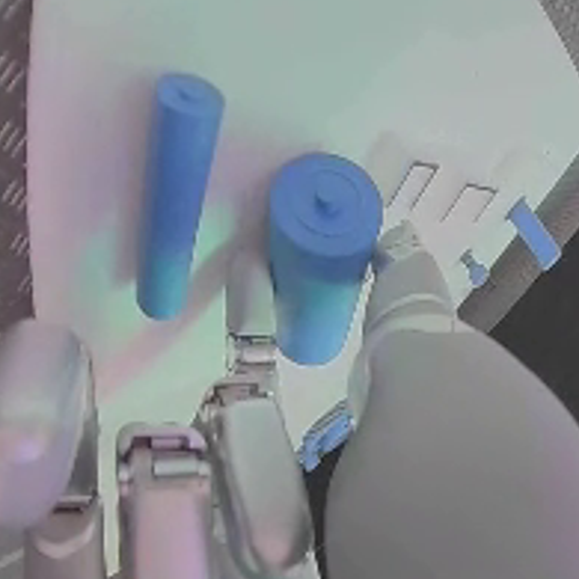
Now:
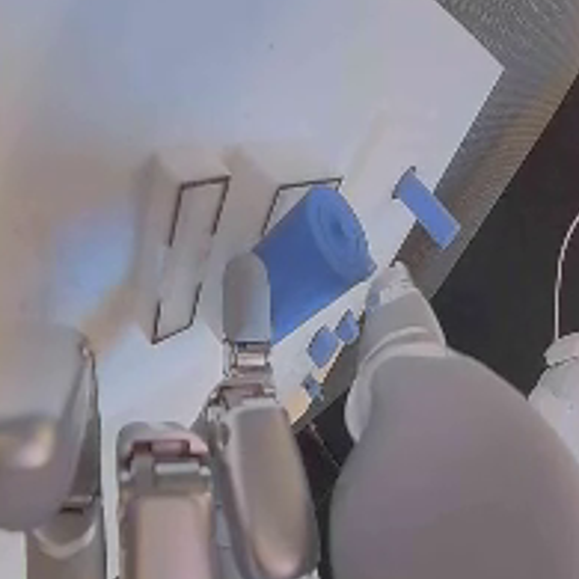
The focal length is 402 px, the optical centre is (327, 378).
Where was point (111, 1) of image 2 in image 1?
[415, 4]
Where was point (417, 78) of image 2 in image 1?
[547, 120]
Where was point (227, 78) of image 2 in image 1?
[450, 87]
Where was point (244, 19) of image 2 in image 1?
[473, 47]
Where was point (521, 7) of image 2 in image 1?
out of view
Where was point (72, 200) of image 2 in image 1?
[338, 141]
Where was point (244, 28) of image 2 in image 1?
[471, 54]
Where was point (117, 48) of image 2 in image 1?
[405, 39]
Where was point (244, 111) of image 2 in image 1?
[451, 116]
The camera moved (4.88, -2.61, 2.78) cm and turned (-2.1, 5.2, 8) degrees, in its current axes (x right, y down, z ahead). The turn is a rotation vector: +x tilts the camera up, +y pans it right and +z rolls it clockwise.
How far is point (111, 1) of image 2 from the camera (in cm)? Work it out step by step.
In image 1: (415, 4)
Lens distortion: too large to triangulate
Estimated depth ≈ 6.2 cm
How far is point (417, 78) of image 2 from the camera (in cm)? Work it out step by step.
In image 1: (547, 120)
Lens distortion: too large to triangulate
Estimated depth ≈ 17.5 cm
